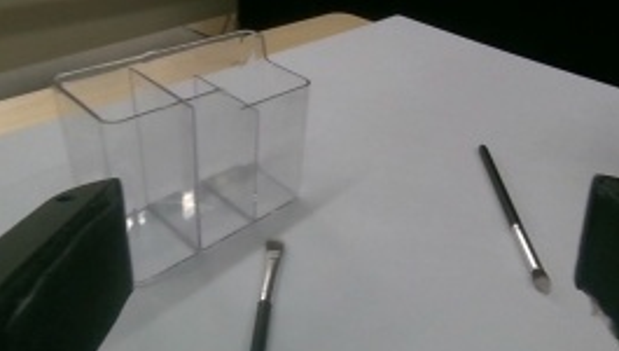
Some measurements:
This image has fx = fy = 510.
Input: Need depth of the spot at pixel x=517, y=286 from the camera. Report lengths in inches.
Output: The z-distance from the camera to the spot at pixel x=517, y=286 is 11.6 inches.
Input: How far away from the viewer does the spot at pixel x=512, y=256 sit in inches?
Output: From where the picture was taken, the spot at pixel x=512, y=256 is about 12.4 inches away.
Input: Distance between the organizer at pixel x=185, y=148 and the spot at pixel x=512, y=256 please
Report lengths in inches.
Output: The organizer at pixel x=185, y=148 and the spot at pixel x=512, y=256 are 8.2 inches apart.
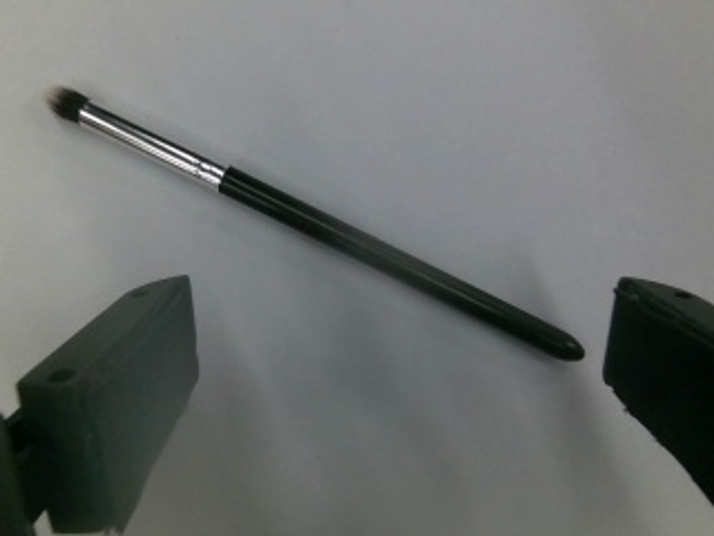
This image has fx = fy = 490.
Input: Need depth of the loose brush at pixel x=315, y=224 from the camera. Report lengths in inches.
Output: The z-distance from the camera to the loose brush at pixel x=315, y=224 is 4.8 inches.
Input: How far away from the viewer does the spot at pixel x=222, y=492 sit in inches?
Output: From where the picture was taken, the spot at pixel x=222, y=492 is about 5.3 inches away.
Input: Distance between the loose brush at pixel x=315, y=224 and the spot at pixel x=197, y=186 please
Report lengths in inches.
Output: The loose brush at pixel x=315, y=224 and the spot at pixel x=197, y=186 are 1.3 inches apart.
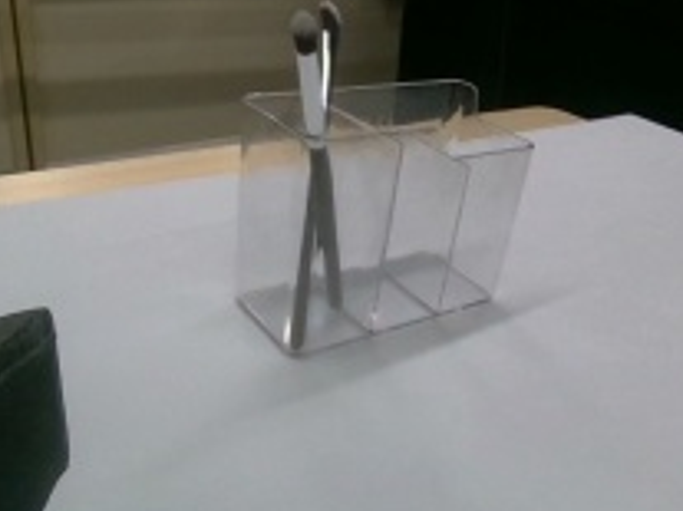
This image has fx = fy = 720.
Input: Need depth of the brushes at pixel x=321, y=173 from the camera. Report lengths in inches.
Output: The z-distance from the camera to the brushes at pixel x=321, y=173 is 10.7 inches.
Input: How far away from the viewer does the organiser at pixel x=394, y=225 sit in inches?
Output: From where the picture was taken, the organiser at pixel x=394, y=225 is about 12.1 inches away.
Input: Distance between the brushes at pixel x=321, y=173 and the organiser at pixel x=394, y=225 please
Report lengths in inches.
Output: The brushes at pixel x=321, y=173 and the organiser at pixel x=394, y=225 are 1.9 inches apart.
